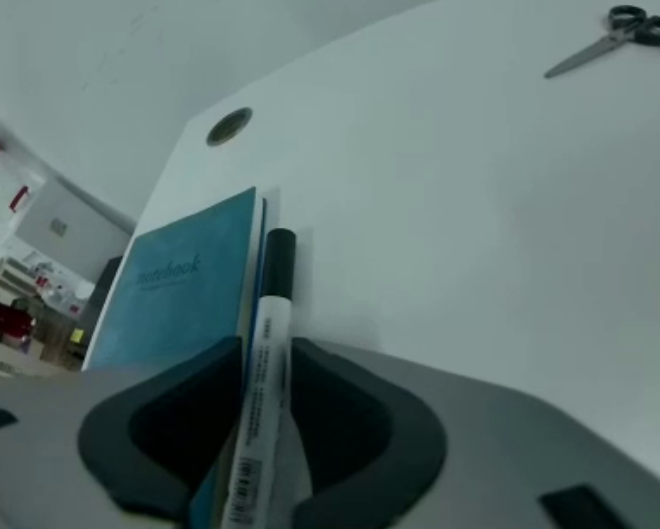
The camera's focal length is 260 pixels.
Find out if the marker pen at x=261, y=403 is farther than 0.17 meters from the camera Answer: No.
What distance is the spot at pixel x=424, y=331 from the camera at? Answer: About 0.109 meters.
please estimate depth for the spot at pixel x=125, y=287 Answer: About 0.174 meters.
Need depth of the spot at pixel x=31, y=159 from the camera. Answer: About 0.500 meters.
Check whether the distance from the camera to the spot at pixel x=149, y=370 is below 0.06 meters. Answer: No.
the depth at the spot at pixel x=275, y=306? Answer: About 0.130 meters.
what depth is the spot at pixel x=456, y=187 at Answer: About 0.131 meters.
